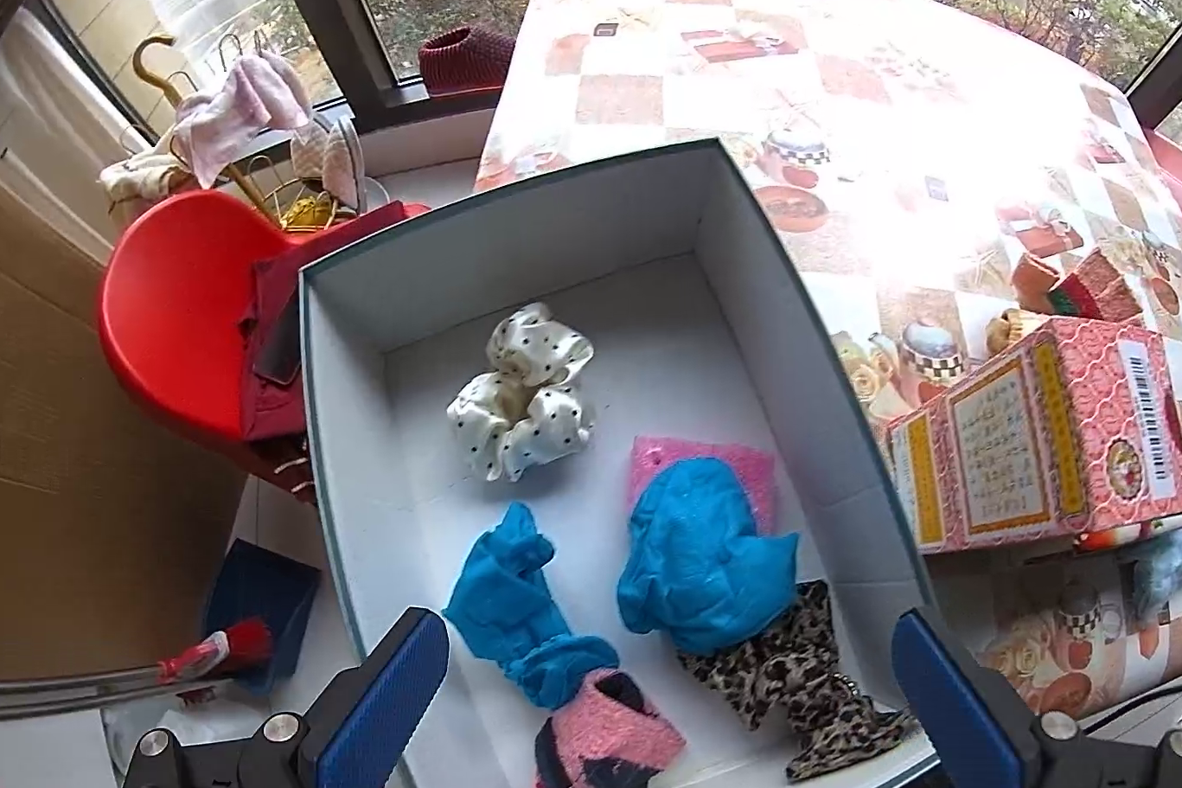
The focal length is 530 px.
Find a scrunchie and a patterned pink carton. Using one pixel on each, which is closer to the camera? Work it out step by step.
Scrunchie: pixel (516, 415), depth ≈ 25.2 cm
Patterned pink carton: pixel (1059, 438), depth ≈ 14.9 cm
Compare the depths: 14.9 < 25.2
Answer: patterned pink carton
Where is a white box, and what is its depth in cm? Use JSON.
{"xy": [655, 252], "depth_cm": 29.2}
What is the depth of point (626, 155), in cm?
20.8
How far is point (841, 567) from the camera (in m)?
0.246
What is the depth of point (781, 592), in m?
0.212
